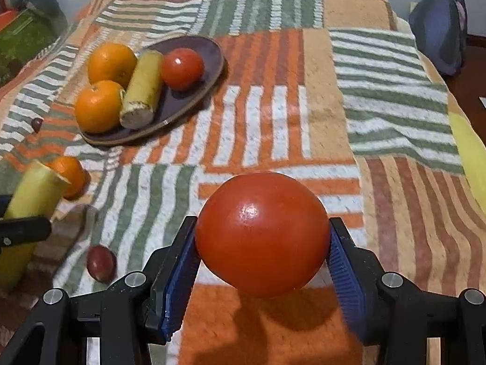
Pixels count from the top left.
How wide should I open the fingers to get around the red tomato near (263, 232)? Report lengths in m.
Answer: 0.047 metres
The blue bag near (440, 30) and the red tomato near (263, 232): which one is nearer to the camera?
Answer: The red tomato
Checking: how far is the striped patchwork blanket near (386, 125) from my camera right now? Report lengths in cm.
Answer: 24.0 centimetres
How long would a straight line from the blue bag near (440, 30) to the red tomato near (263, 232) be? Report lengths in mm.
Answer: 1392 millimetres
